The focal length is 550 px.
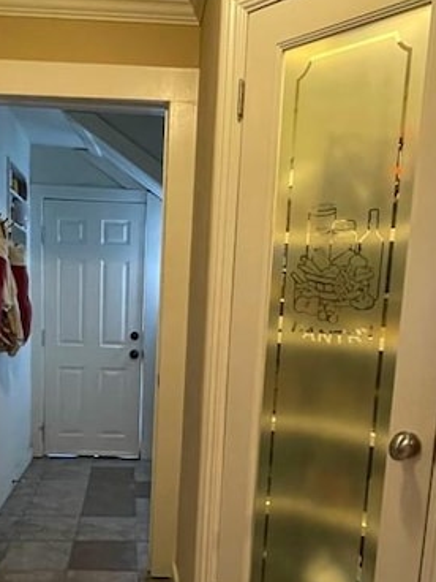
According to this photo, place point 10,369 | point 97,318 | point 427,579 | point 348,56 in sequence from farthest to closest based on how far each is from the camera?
point 97,318
point 10,369
point 348,56
point 427,579

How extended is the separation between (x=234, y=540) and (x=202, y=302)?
2.46 ft

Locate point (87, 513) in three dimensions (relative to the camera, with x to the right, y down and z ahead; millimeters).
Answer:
(-785, 1344, 3054)

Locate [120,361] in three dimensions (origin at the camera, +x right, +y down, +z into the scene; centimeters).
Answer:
(-80, 60, 435)

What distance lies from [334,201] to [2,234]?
2.11 meters

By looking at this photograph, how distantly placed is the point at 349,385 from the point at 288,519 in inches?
16.7

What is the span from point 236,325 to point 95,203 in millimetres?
3054

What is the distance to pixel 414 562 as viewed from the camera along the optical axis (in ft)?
4.07

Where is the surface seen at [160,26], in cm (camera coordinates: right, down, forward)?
(-25, -101, 240)

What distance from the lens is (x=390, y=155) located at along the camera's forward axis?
1395 millimetres

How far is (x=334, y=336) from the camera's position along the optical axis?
1.44 metres

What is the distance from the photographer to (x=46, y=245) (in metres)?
4.31

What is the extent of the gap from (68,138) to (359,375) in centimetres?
331

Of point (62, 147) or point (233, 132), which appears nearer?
point (233, 132)

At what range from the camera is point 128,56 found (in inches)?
93.6

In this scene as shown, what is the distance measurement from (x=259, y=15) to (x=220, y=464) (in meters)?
1.23

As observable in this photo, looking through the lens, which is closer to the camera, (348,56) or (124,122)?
(348,56)

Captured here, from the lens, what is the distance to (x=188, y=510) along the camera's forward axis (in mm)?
1856

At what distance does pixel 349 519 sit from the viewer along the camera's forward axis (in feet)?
4.51

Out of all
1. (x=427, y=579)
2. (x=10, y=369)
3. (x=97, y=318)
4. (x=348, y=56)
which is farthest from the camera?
(x=97, y=318)

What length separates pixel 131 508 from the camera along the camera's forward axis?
3.18 m

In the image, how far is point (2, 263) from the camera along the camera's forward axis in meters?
3.00

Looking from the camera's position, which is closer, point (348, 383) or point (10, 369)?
point (348, 383)
